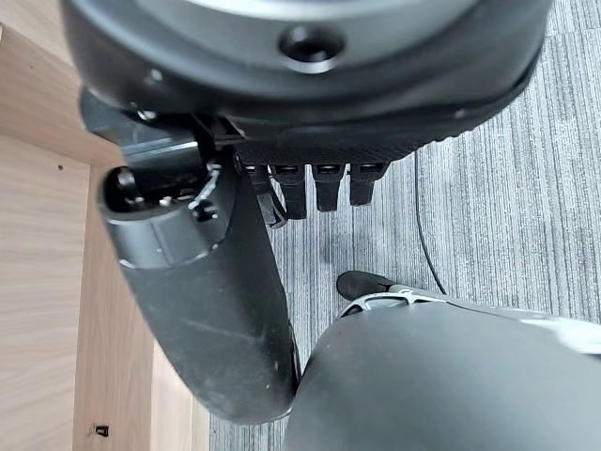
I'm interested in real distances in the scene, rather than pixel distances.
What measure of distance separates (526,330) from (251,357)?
9.4cm

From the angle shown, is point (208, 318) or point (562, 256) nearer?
point (208, 318)

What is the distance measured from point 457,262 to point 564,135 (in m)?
0.302

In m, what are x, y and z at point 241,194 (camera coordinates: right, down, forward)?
(-0.012, -0.009, 0.062)

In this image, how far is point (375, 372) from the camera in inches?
3.39

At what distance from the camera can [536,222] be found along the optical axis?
51.2 cm

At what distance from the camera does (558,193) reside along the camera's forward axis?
1.671ft

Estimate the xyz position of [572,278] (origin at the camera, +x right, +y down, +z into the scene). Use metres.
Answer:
(0.466, 0.074, 0.481)

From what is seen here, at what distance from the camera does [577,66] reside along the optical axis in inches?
20.39

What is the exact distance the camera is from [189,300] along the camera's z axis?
63 mm

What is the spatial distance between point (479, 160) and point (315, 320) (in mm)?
450

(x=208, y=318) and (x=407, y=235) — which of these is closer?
(x=208, y=318)

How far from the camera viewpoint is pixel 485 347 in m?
0.087

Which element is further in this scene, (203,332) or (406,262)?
(406,262)

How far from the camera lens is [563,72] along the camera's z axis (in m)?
0.524

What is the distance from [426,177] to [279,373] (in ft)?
1.851

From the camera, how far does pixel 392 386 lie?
0.077 m

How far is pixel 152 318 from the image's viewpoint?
6.7 centimetres

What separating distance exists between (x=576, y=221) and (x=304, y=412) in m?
0.641

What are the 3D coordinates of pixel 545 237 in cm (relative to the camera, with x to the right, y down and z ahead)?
(43.9, 0.4, 50.5)

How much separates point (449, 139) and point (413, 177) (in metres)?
0.100

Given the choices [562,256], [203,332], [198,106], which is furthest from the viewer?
[562,256]

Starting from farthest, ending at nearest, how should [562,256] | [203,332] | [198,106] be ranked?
[562,256], [203,332], [198,106]
